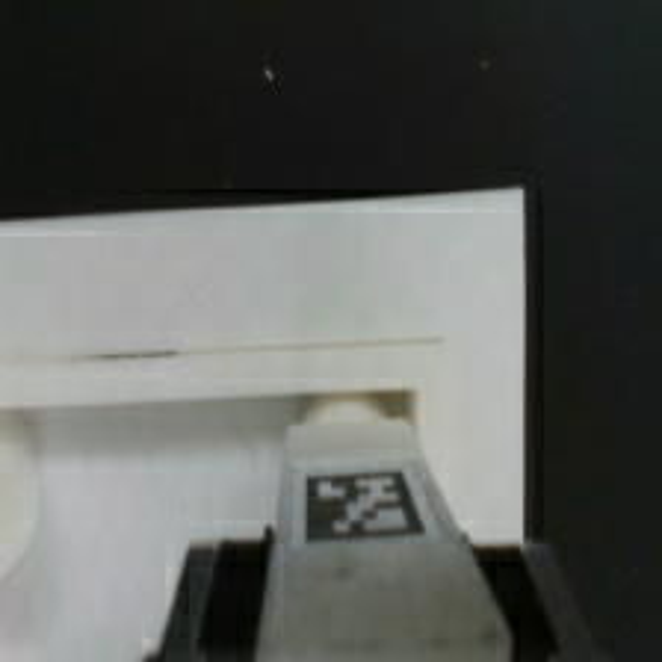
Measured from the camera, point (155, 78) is 14.3 cm away.
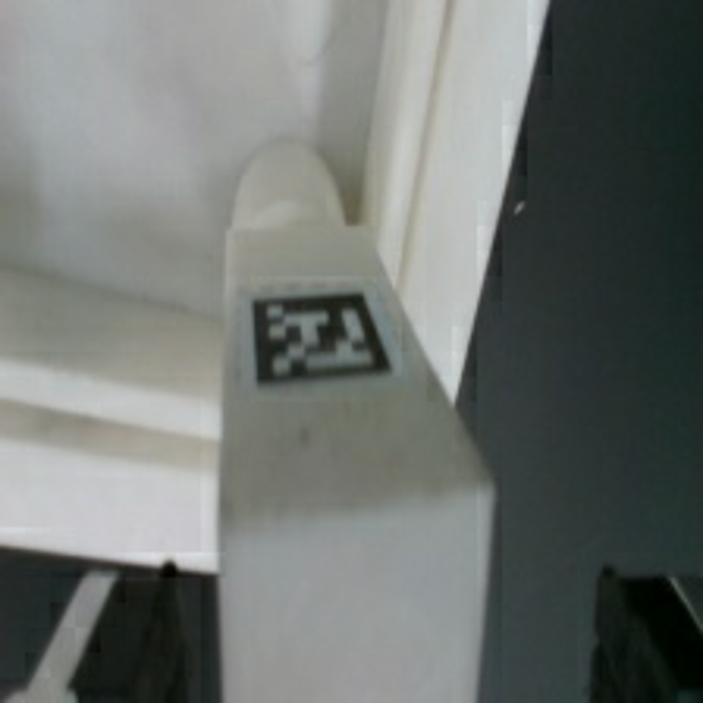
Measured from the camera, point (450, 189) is 12.2 cm away.
